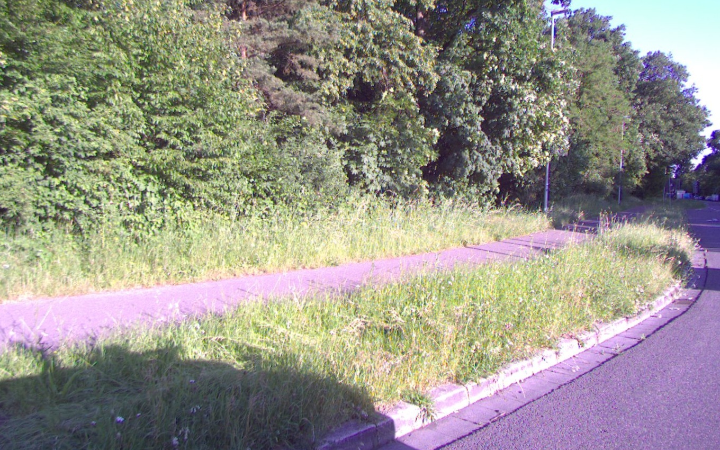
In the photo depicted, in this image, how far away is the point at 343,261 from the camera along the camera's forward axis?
31.1ft

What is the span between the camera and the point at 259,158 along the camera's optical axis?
1087cm

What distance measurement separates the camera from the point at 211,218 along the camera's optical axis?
9465 millimetres

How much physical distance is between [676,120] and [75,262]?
245 ft

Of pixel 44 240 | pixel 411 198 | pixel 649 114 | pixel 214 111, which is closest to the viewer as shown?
pixel 44 240

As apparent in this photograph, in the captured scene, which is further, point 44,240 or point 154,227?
point 154,227

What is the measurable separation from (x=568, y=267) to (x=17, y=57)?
8.40 m

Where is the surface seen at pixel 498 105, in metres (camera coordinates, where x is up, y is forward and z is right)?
(3.81, 17.49, 4.57)

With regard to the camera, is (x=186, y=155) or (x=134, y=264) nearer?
(x=134, y=264)

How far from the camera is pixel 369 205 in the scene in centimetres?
1344

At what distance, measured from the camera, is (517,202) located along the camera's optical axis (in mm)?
23644

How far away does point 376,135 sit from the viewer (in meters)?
14.9

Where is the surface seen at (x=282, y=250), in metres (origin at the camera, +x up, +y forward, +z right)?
(-0.43, 9.20, -1.37)

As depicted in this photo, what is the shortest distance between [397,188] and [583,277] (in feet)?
28.9

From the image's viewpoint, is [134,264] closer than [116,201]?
Yes

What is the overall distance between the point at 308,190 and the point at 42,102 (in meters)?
6.30

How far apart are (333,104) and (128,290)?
435 inches

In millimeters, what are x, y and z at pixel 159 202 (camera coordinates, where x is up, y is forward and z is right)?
(365, 8697, -3391)

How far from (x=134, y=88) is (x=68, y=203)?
11.7ft

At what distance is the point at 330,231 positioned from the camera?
34.9 ft

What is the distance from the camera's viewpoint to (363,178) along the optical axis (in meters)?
14.9

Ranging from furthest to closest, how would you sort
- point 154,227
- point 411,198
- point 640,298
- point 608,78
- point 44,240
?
point 608,78, point 411,198, point 154,227, point 44,240, point 640,298

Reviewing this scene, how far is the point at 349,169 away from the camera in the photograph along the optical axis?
624 inches
